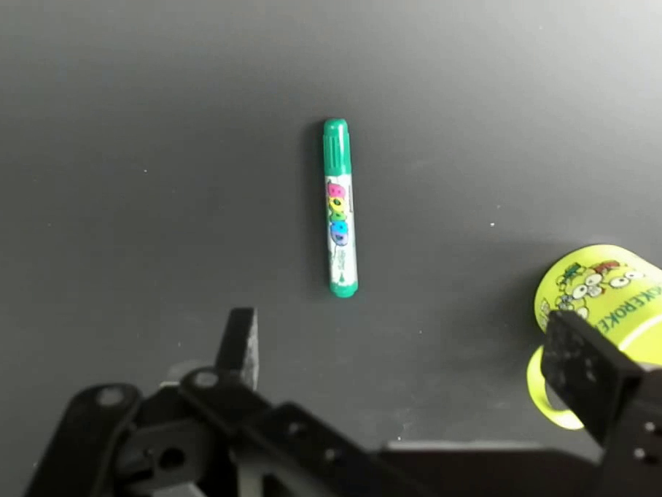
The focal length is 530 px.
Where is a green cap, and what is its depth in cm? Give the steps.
Location: (337, 158)
Edges: (334, 119), (338, 175)
Span in pixels = sqrt((338 - 334)^2 + (175 - 119)^2) = 56 px
Physical span ≈ 3.4 cm
Depth = focal length * physical span / span in pixels = 530 * 3.4 / 56 = 32.2 cm
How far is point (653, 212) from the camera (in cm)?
37.9
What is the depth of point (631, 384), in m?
0.122
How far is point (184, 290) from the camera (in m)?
0.382
